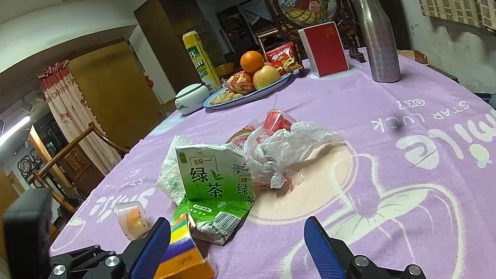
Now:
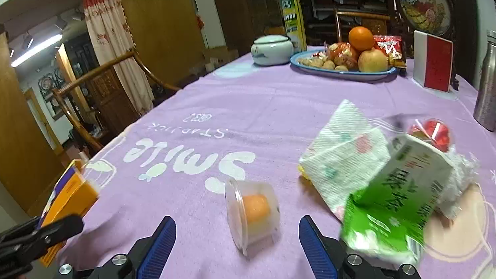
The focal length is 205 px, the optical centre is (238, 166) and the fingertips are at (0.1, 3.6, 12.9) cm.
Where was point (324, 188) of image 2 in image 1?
[172, 195]
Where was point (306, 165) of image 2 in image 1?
[160, 185]
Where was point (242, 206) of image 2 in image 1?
[125, 219]
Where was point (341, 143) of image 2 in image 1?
[174, 164]
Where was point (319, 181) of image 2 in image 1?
[168, 192]
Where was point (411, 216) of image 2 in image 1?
[237, 197]
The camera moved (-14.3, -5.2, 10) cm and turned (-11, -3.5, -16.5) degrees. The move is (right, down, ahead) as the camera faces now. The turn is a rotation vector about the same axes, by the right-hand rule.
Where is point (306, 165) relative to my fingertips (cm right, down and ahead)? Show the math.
Match in image 1: (160, 185)
Lens distortion: small
Without the rotation = (160, 185) rotated by (11, 3.5, 16.5) degrees = (177, 125)
Shift in x = 177 - 306 = -129 px
Pixels from centre = 177 - 238 = -61 px
Depth = (focal length * move right - pixels from centre * move ahead) / shift = (205 * (-14.3) - (-61) * 10) / (-129) = (-2931.5 - (-610)) / (-129) = -2321.5 / (-129) = 18.0 cm
Right of the camera ~ 6.2 cm
Down from the camera ~ -0.1 cm
From the fingertips = (right, down, depth) - fingertips = (6.2, -0.1, 18.0) - (0.1, 3.6, 12.9) = (6.1, -3.7, 5.1) cm
Between the fingers? no
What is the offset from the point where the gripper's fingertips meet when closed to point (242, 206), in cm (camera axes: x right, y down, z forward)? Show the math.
Match in image 1: (125, 219)
Lens distortion: too large to triangulate
Estimated depth ~ 13.3 cm
Right of the camera = (x - centre x) * depth / focal length = (242 - 238) * 13.3 / 205 = 0.3 cm
Down from the camera = (y - centre y) * depth / focal length = (206 - 166) * 13.3 / 205 = 2.6 cm
From the fingertips = (right, down, depth) - fingertips = (0.3, 2.6, 13.3) - (0.1, 3.6, 12.9) = (0.2, -1.0, 0.4) cm
Between the fingers? maybe
